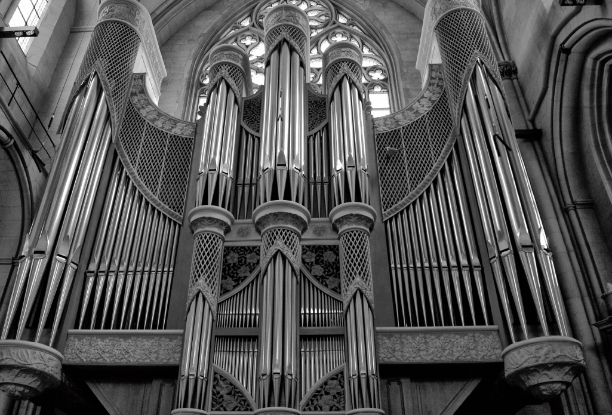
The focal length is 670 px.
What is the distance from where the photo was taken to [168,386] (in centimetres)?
729

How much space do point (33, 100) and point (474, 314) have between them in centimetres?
792

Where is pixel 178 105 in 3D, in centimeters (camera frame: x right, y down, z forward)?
(-245, -196, 1273)

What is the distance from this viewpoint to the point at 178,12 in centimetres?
1428

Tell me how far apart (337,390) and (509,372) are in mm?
1735

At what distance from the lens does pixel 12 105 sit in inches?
397

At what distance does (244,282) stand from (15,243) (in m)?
3.97

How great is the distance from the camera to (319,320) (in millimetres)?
7239

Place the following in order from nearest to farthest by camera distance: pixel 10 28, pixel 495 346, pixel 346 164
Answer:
pixel 495 346 → pixel 346 164 → pixel 10 28

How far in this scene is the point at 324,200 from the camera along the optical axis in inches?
334

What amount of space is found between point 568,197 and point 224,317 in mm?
5075

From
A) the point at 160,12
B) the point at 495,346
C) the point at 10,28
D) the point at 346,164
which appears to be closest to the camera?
the point at 495,346

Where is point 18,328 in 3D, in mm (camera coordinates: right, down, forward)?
(-2983, 1253, 6877)

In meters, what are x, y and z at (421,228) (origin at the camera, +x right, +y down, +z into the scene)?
(1.42, 0.26, 8.23)

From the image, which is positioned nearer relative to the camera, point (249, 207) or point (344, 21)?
point (249, 207)

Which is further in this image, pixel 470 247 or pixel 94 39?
pixel 94 39

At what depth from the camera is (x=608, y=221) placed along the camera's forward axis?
8.77 m

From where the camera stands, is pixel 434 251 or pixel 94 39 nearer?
pixel 434 251

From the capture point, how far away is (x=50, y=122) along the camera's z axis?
425 inches

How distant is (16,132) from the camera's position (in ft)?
30.1

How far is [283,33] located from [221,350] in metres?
5.01

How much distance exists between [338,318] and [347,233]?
1025 millimetres

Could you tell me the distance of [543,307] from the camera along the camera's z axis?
6916mm
